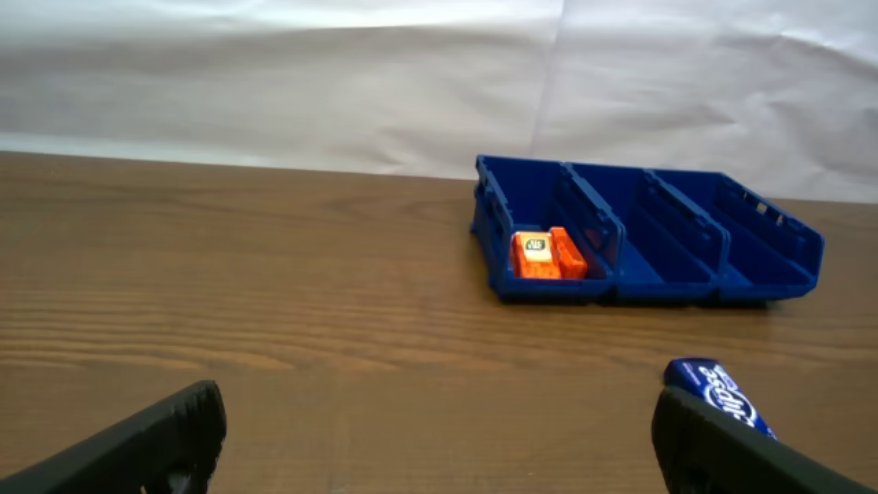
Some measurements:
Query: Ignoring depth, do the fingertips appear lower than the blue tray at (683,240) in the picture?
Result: Yes
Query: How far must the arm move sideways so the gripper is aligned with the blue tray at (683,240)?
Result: 0.225 metres right
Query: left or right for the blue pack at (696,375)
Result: Right
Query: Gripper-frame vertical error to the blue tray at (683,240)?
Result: 0.111 metres down
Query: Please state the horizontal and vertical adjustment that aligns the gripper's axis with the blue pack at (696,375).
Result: 0.177 metres right and 0.145 metres down
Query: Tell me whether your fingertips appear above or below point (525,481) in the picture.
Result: Above
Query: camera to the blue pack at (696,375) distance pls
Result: 0.311 metres
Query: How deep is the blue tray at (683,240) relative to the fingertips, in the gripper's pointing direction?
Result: 0.330 metres
